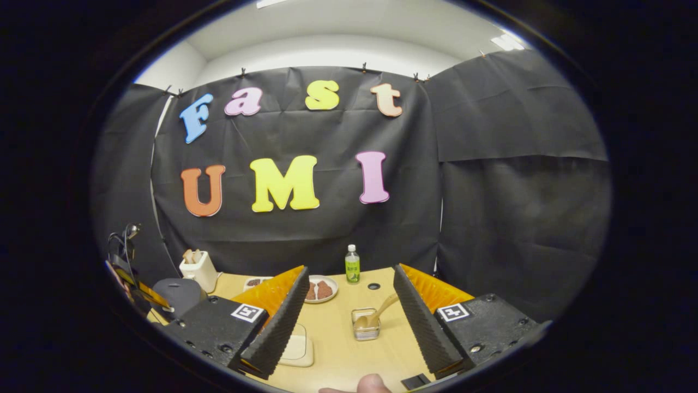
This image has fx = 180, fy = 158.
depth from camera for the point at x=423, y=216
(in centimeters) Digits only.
99
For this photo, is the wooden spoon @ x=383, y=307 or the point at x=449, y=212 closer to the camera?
wooden spoon @ x=383, y=307
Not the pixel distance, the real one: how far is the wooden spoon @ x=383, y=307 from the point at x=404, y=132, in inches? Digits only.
40
